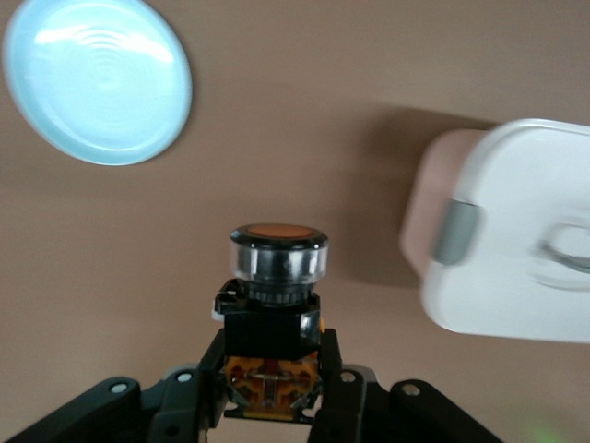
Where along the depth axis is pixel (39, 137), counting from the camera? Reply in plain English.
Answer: That's 41.8 cm.
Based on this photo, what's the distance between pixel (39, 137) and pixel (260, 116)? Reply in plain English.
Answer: Somewhere around 26.2 cm.
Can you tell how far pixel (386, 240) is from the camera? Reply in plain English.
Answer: Estimated at 52.1 cm.
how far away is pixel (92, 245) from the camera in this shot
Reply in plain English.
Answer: Roughly 47.3 cm from the viewpoint.
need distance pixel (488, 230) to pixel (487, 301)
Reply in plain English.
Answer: Estimated: 8.6 cm.
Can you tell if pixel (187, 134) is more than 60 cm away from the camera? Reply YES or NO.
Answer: NO
